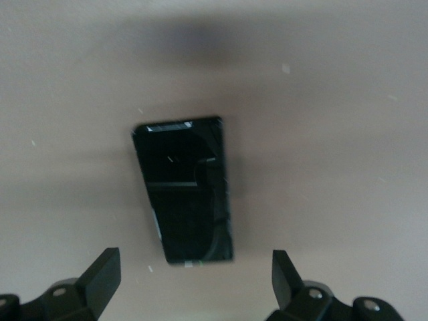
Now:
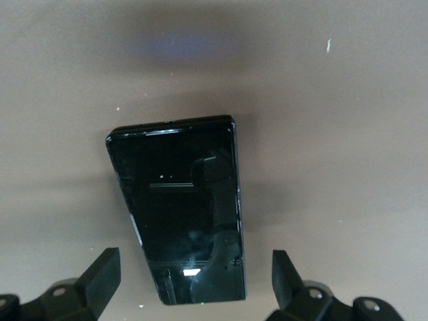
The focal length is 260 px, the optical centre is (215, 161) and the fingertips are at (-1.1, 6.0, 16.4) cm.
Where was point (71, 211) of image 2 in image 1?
[98, 183]
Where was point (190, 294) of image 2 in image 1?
[191, 258]
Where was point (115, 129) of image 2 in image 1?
[136, 124]
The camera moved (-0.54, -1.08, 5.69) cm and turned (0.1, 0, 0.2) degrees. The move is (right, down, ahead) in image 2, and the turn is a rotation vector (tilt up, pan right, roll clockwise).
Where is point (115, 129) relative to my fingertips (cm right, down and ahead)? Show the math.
Same point in image 1: (136, 124)
Lens distortion: small
Corrected for the turn = (136, 124) rotated by (-0.1, 0, -0.2) degrees = (136, 125)
Disparity in x = 136 − 115 = 21 px
Pixels from centre = 136 − 215 = -79 px
Depth = (focal length × move right − pixels from centre × move ahead) / disparity = (260 × (-0.54) − (-79) × 5.69) / 21 = (-140.4 − (-449.51)) / 21 = 309.11 / 21 = 14.7 cm
Right of the camera = (x − centre x) × depth / focal length = (115 − 215) × 14.7 / 260 = -5.7 cm
Down from the camera = (y − centre y) × depth / focal length = (129 − 161) × 14.7 / 260 = -1.8 cm
From the fingertips = (right, down, depth) − fingertips = (-5.7, -1.8, 14.7) − (-1.1, 6.0, 16.4) = (-4.6, -7.8, -1.7) cm
If I closed now, would that point be between the fingertips? no
